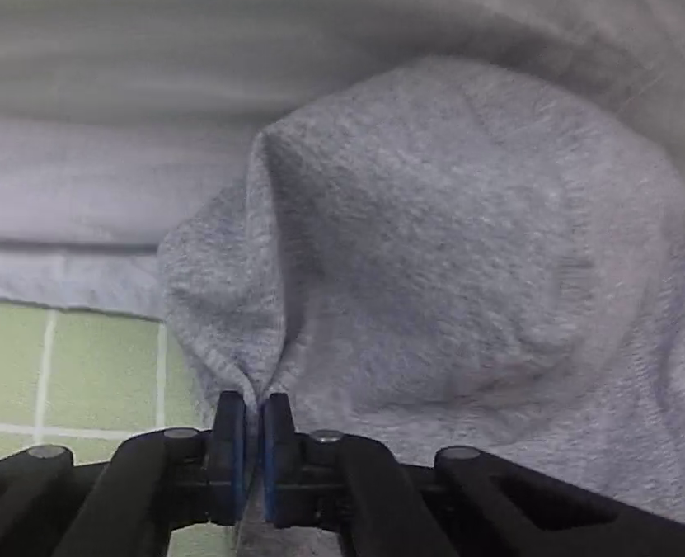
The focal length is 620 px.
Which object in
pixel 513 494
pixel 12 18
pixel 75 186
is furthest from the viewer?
pixel 75 186

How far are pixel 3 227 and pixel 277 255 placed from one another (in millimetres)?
103

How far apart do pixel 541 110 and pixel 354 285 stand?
0.241ft

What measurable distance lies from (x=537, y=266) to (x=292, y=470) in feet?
0.278

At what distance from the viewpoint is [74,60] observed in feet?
0.531

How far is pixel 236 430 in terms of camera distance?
0.114m

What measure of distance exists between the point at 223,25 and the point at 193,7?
11mm

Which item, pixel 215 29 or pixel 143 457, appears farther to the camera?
pixel 215 29

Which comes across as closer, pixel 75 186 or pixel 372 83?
pixel 372 83

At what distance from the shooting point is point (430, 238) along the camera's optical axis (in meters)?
0.152

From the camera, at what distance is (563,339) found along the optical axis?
15.7 cm

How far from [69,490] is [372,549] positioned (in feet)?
0.155

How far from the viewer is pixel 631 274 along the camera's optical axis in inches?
6.68

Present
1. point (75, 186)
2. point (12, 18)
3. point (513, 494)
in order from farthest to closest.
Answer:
point (75, 186) → point (12, 18) → point (513, 494)

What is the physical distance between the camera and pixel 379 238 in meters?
0.154

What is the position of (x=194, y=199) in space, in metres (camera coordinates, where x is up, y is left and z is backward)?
(0.027, 0.050, -0.202)

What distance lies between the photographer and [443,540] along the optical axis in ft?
0.234

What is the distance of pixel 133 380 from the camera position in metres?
0.186

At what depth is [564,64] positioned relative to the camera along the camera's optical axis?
188 mm

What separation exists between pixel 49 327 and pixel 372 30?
141 mm

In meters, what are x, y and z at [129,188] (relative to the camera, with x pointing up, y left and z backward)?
(0.030, 0.071, -0.196)

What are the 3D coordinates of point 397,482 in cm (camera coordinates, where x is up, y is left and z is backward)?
(-3.0, -0.9, -8.8)

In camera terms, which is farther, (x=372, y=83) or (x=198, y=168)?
(x=198, y=168)
